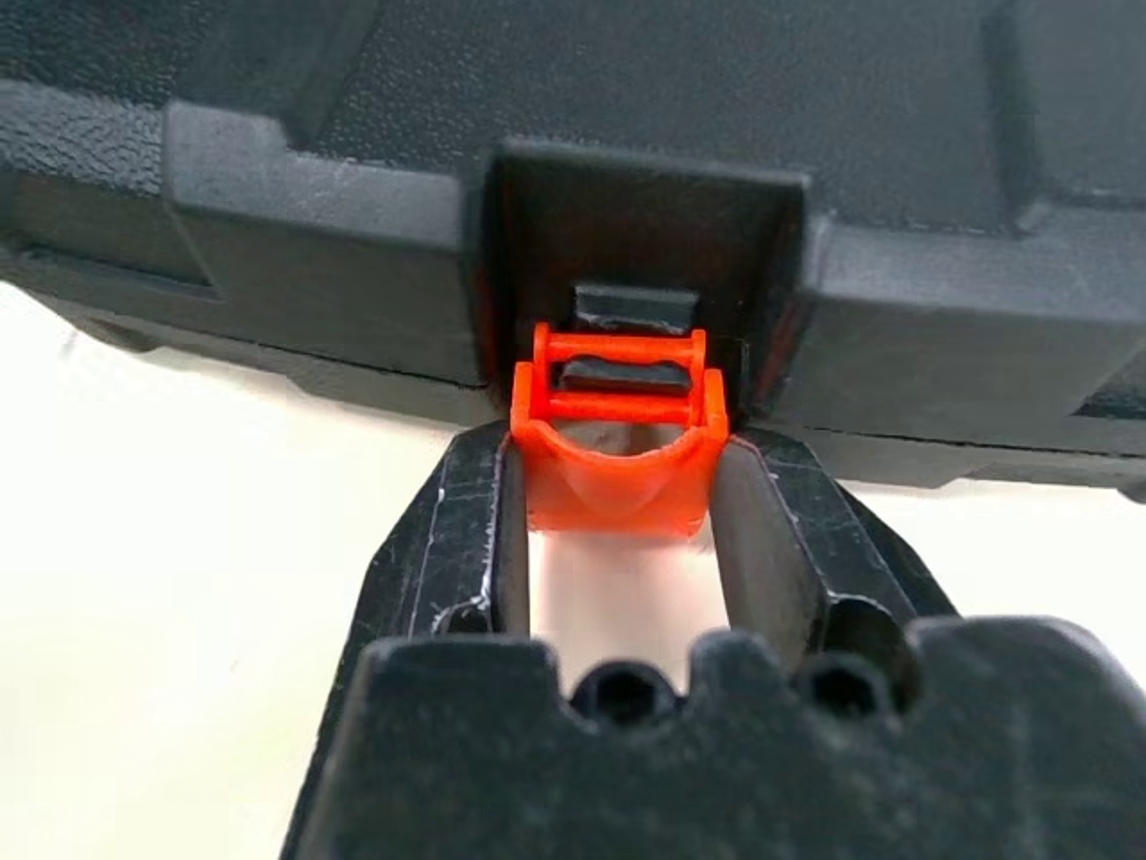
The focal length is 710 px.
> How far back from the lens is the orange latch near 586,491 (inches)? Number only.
4.0
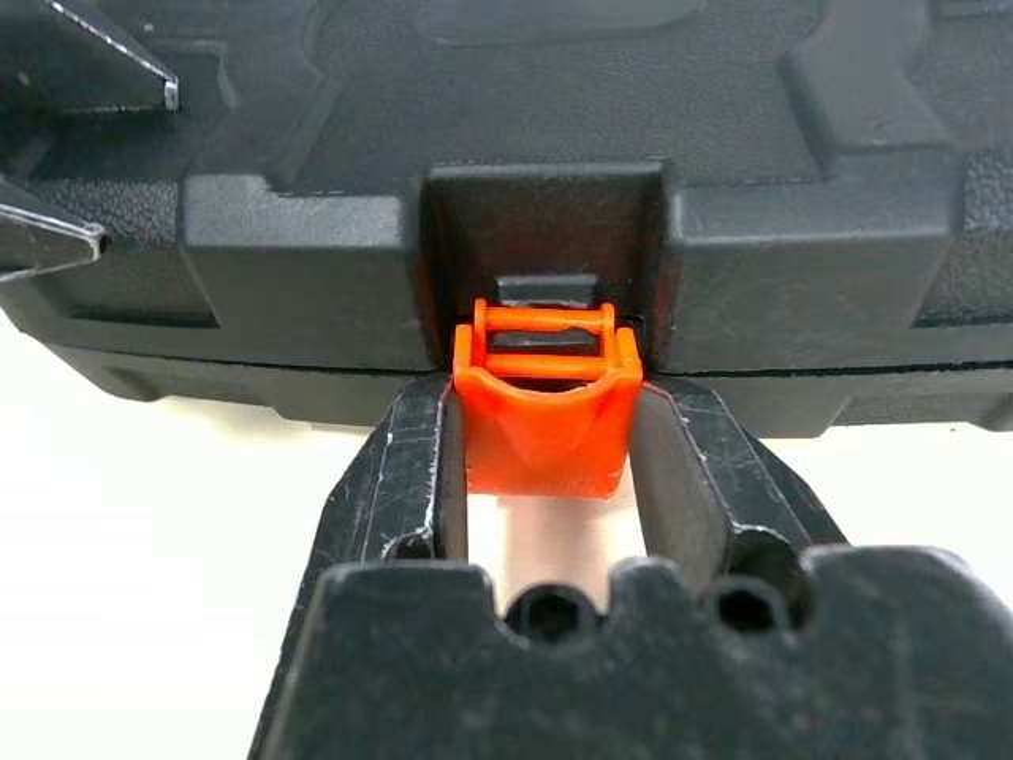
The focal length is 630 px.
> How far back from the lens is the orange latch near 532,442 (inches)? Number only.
3.9
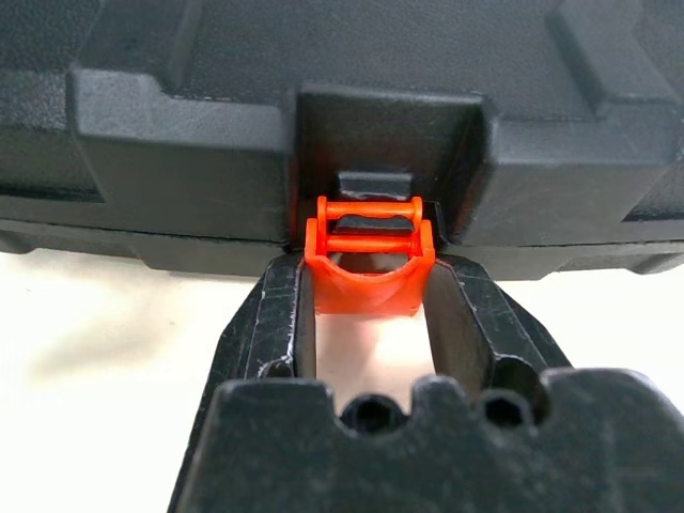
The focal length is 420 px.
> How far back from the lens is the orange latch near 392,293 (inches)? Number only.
3.9
